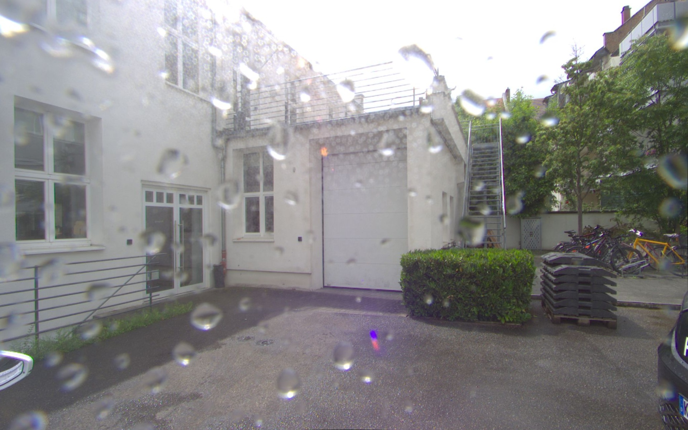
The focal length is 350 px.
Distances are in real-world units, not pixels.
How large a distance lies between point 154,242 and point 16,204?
218 inches

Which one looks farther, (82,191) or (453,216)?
(453,216)

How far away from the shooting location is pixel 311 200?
879 cm

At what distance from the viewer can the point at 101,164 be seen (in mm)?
6918

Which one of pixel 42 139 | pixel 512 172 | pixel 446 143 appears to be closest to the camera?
pixel 42 139

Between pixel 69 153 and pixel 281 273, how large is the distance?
5.58 metres

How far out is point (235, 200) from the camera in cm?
971

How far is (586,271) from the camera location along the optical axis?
510 cm

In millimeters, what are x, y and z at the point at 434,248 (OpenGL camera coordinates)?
(1975, -570, -7760)

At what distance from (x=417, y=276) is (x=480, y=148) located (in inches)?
426

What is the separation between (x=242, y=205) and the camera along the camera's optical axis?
32.7 ft

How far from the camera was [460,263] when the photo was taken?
5369mm

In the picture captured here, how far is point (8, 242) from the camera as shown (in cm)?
547

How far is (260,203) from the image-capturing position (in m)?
11.6

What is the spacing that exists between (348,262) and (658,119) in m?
10.7

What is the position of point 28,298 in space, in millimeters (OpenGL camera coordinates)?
(-5128, -1196, -5715)

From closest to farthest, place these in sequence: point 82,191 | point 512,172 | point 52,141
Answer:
point 52,141, point 82,191, point 512,172

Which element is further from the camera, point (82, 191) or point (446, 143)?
point (446, 143)

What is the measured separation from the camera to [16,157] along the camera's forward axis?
5551 millimetres

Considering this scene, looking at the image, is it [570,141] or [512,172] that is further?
[512,172]

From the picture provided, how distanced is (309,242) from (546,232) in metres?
13.1

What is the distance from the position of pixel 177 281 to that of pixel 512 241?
14.9m

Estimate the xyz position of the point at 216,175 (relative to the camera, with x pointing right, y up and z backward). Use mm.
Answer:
(-3515, 1209, -9681)
